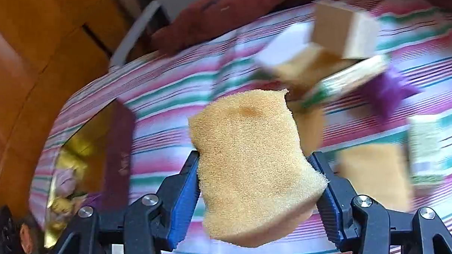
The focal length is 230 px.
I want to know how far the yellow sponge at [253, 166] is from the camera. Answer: Around 10.3 cm.
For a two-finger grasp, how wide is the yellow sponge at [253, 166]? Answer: Around 5.3 cm.
